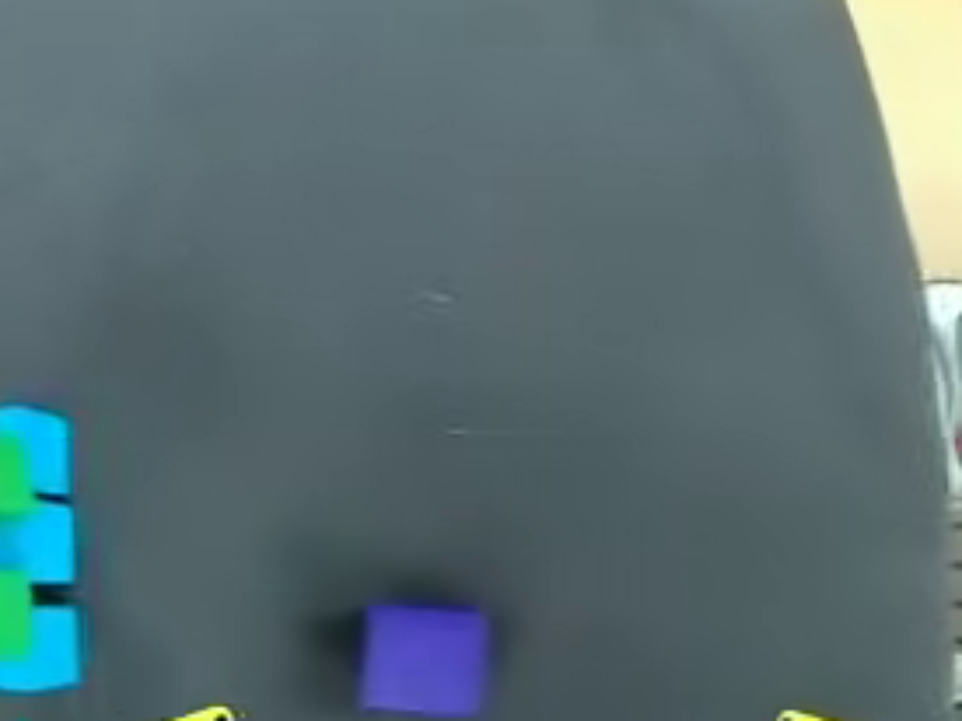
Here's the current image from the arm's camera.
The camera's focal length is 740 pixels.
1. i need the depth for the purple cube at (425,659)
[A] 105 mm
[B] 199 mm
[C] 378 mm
[B]
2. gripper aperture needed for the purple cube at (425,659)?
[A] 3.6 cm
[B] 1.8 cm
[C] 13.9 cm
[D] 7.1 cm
[A]
